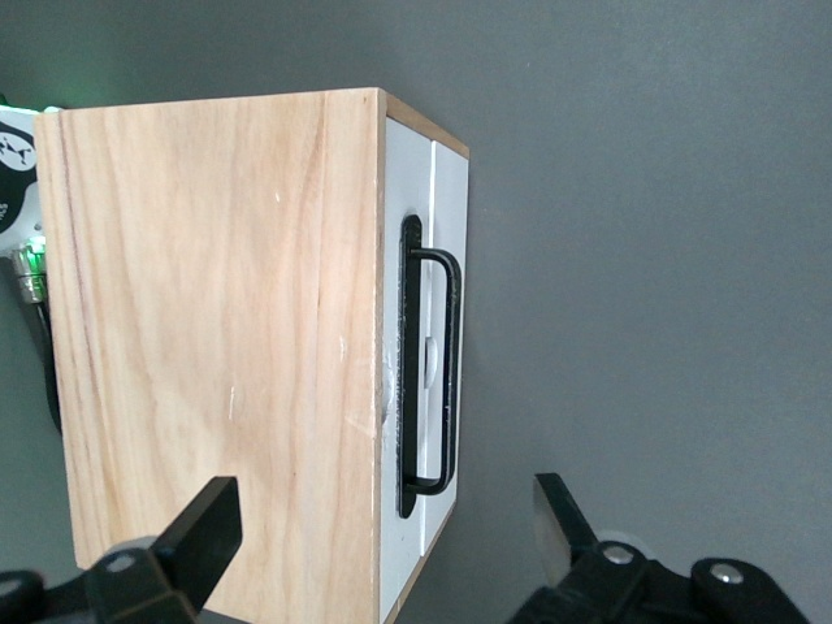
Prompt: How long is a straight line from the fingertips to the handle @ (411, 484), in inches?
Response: Something like 7.4 in.

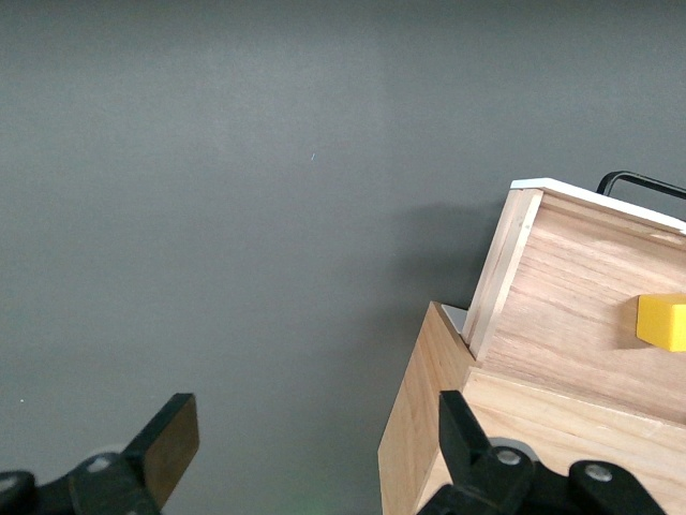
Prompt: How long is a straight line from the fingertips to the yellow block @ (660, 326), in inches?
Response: Something like 16.4 in.

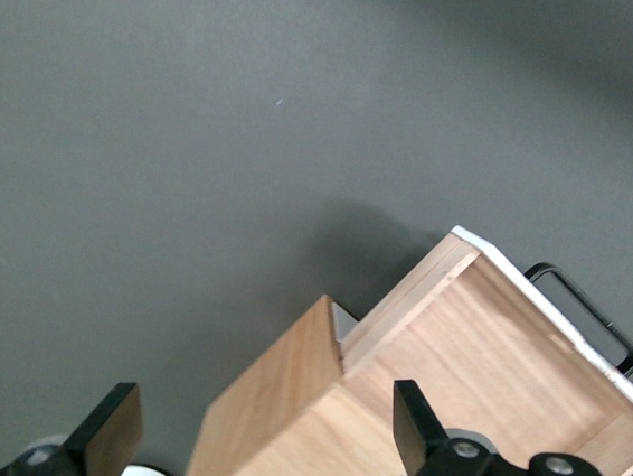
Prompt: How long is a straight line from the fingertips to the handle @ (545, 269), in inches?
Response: Something like 14.2 in.

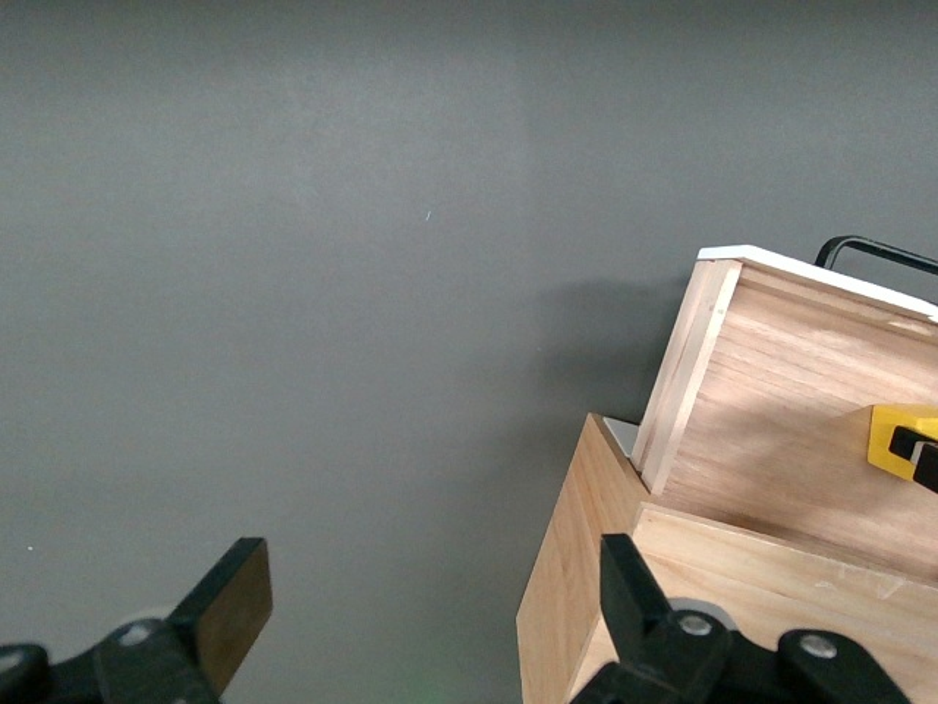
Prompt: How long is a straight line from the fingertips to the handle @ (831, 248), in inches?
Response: Something like 15.1 in.

